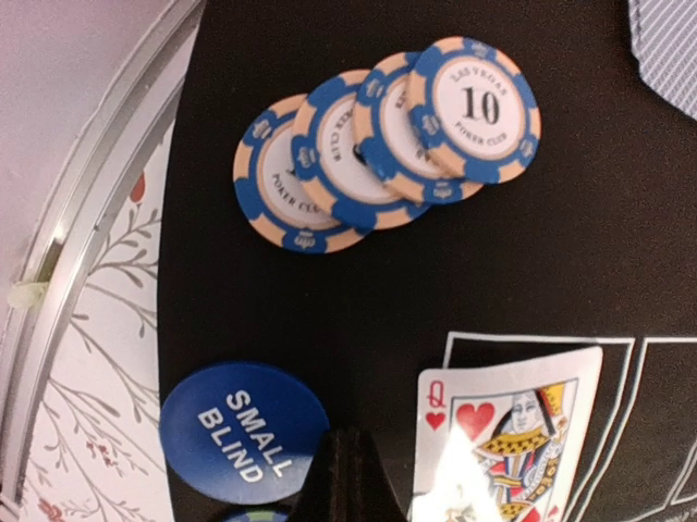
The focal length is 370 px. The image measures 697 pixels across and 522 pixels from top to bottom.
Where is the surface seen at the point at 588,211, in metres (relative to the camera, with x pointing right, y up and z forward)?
(0.072, 0.013, 0.093)

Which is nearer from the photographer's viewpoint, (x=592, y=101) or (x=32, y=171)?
(x=592, y=101)

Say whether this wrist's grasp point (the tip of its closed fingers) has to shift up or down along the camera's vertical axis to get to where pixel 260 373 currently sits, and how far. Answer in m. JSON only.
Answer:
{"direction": "up", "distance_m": 0.022}

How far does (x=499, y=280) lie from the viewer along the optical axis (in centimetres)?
9.4

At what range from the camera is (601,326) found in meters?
0.097

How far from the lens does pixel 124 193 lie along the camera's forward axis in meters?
0.093

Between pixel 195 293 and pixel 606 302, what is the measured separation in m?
0.121

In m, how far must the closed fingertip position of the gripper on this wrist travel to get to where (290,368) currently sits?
0.027

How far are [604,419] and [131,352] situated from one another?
0.159 m

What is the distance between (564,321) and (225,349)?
0.097 meters

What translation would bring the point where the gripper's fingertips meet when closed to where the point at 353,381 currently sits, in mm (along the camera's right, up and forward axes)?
(2, 18, 2)

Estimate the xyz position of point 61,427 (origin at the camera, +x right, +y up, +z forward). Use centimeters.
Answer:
(-10.5, -6.3, 9.9)

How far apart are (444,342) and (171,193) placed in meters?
0.082

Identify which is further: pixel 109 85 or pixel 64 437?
pixel 109 85

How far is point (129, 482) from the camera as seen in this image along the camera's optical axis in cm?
10.2

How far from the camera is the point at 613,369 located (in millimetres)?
99

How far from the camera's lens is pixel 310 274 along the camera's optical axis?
92 millimetres

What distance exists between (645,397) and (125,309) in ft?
0.593

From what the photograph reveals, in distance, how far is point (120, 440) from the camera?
0.327 ft

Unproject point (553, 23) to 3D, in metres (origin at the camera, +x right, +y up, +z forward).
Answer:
(0.063, 0.071, 0.085)

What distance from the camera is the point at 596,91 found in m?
0.089

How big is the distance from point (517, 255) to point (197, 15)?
0.500 feet

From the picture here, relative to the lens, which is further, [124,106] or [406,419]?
[124,106]

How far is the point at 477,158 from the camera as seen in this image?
8.4 centimetres

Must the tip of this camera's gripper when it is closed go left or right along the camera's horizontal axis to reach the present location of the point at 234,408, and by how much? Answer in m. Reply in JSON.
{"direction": "left", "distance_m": 0.030}
